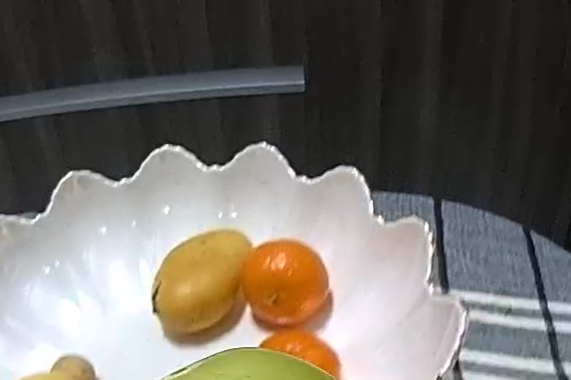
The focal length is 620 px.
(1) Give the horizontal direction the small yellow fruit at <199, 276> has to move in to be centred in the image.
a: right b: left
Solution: a
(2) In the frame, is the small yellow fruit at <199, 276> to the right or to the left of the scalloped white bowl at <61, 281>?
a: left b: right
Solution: b
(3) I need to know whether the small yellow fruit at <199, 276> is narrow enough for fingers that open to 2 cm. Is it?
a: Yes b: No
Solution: b
